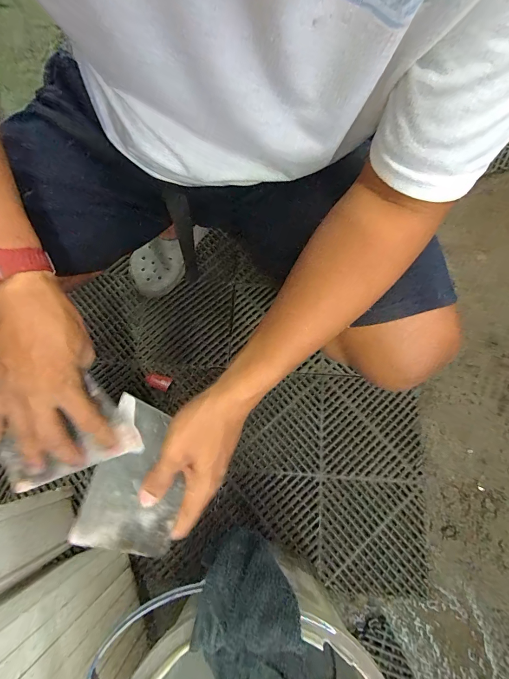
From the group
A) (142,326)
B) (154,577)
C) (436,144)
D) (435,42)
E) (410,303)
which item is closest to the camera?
(435,42)

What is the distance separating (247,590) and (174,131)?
1.506 ft

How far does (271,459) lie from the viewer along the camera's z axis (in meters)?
0.671

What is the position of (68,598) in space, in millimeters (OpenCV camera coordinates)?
(-228, 317, 410)

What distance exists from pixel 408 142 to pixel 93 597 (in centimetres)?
62.8

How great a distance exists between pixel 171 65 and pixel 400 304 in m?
0.279

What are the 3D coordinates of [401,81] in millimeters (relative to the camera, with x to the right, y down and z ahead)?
(100, -176, 229)

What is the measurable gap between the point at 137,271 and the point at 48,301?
0.439 metres

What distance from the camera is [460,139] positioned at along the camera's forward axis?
0.225m

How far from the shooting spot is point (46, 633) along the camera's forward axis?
0.363m

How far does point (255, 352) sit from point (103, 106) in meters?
0.305

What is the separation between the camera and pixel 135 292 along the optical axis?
75.9cm

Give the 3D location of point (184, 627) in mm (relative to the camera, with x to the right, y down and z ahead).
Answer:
(-73, 300, 350)

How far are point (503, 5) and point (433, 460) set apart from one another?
678 mm

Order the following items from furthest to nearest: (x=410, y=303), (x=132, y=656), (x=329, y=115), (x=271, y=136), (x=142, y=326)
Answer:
(x=142, y=326)
(x=132, y=656)
(x=410, y=303)
(x=271, y=136)
(x=329, y=115)

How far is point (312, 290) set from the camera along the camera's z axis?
30.3cm

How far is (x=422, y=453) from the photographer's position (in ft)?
2.179

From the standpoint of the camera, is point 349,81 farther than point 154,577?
No

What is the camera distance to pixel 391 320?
0.337m

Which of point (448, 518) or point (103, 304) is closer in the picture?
point (448, 518)

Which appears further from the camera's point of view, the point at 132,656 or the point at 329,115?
the point at 132,656

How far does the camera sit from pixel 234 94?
0.263m

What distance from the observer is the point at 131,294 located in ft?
2.485
